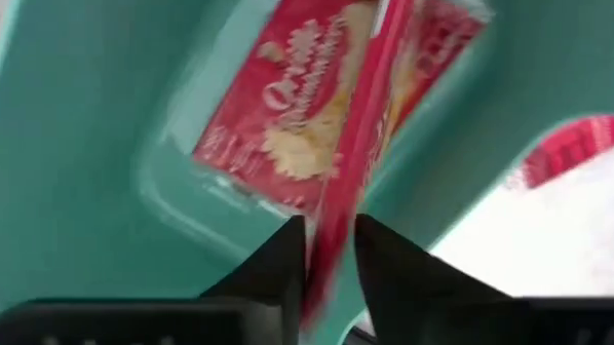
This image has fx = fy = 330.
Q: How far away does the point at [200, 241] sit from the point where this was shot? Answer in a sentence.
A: From where the picture was taken, the point at [200, 241] is about 24.0 cm away.
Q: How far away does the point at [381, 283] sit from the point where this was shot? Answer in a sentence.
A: From where the picture was taken, the point at [381, 283] is about 8.0 cm away.
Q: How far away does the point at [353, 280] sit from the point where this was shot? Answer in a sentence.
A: From where the picture was taken, the point at [353, 280] is about 20.2 cm away.
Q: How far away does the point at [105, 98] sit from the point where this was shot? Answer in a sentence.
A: From where the picture was taken, the point at [105, 98] is about 14.7 cm away.
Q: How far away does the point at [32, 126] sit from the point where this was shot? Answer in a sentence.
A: From where the picture was taken, the point at [32, 126] is about 11.8 cm away.
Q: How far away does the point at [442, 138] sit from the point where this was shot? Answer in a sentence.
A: From where the picture was taken, the point at [442, 138] is about 20.4 cm away.
